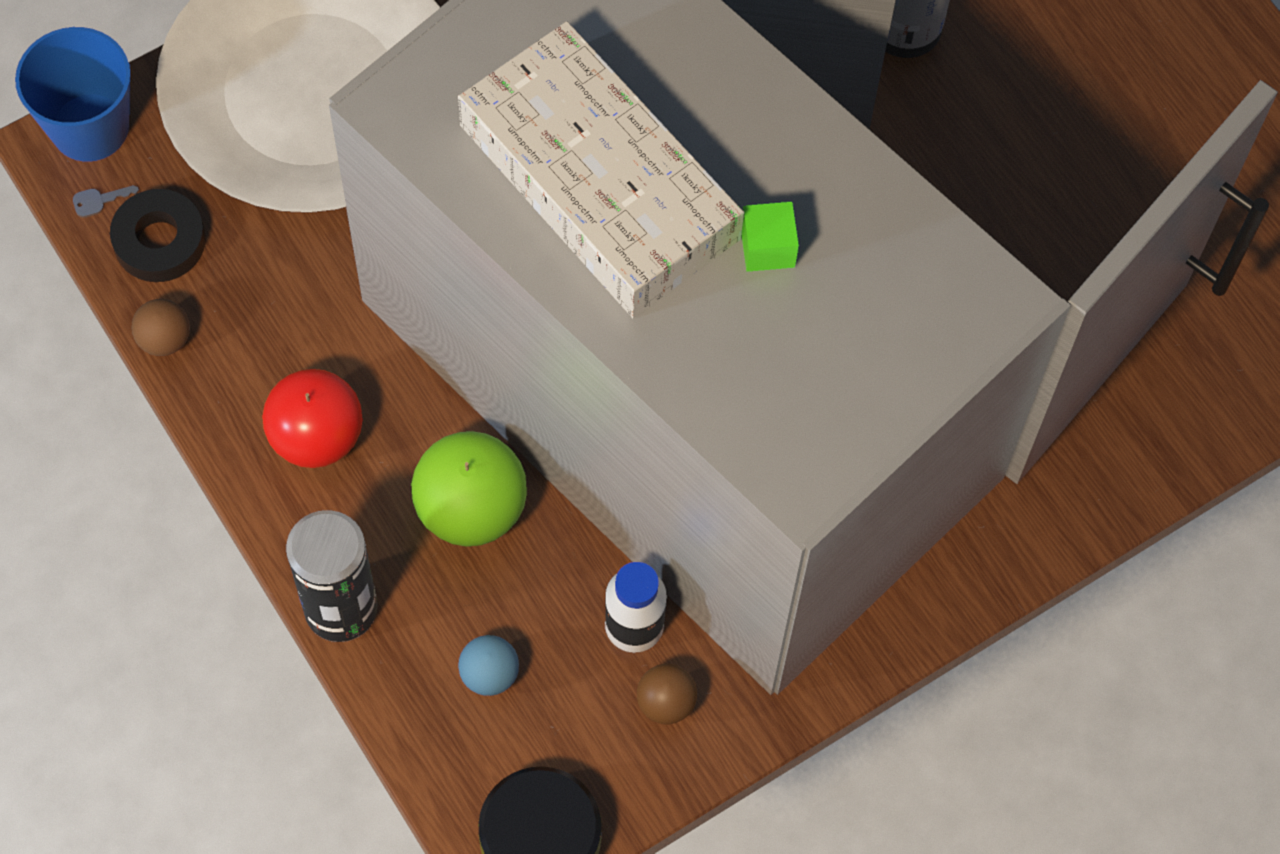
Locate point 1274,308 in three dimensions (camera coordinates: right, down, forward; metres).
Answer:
(0.484, -0.090, 2.072)

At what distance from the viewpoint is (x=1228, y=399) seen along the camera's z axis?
2.042 meters

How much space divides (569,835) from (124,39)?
4.732 feet

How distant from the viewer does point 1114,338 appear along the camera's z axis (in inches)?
75.97

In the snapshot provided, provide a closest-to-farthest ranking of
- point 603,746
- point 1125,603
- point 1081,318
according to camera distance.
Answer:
point 1081,318, point 603,746, point 1125,603

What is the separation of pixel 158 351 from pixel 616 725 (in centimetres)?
44.0

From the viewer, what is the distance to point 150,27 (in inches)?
118.73

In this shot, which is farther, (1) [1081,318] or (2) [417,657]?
(2) [417,657]

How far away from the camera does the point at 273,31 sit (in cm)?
214.4

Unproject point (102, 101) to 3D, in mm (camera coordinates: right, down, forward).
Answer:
(-419, -254, 2117)

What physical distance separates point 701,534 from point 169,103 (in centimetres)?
59.4

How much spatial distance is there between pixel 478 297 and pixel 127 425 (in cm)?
109.6

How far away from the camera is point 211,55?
2.129 m

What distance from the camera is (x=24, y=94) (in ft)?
6.701

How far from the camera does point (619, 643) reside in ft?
6.388

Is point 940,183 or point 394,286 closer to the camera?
point 394,286

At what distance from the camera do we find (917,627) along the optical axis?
1967 mm

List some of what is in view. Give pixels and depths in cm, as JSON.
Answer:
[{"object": "key", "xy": [97, 200], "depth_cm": 208.5}, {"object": "ball", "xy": [160, 327], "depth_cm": 200.3}]
